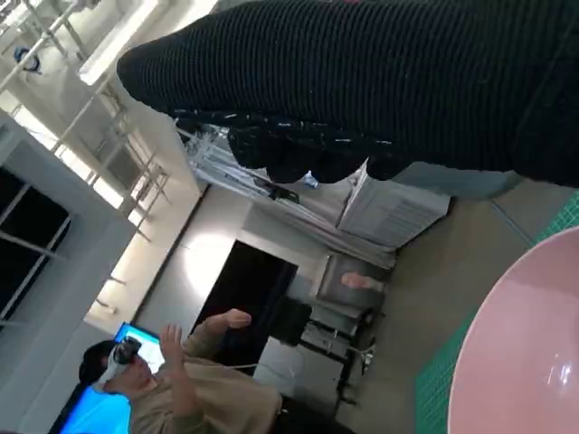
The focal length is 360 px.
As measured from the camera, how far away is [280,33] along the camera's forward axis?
78 millimetres

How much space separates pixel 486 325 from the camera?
254mm

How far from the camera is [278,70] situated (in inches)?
3.11

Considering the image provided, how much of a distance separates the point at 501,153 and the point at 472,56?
0.062ft

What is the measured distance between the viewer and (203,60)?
8.4cm

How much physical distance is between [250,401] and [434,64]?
1.29 m

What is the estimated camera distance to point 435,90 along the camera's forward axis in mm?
70

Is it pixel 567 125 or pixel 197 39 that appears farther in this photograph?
pixel 197 39

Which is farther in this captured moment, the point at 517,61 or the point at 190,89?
the point at 190,89

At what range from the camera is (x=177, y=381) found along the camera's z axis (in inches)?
39.63

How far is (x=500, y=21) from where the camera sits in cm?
6.2

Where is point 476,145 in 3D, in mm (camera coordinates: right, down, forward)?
(36, -14, 70)

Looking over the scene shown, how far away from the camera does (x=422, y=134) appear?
0.244ft

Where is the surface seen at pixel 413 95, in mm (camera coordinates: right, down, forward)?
(25, -24, 71)

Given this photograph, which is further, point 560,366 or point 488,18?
point 560,366

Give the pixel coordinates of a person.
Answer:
(173,390)

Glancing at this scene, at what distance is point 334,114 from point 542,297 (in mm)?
226
